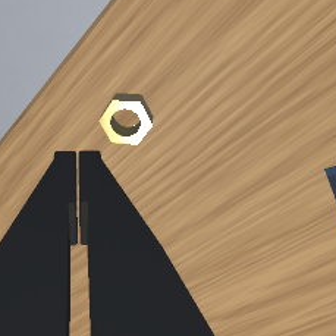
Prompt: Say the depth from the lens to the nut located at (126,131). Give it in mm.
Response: 137 mm

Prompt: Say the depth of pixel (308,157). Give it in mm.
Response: 151 mm

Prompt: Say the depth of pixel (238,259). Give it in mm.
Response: 182 mm

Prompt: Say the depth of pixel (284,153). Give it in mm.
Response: 150 mm

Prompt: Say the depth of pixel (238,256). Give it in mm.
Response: 181 mm

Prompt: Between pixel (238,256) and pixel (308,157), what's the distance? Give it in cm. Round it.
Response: 6 cm

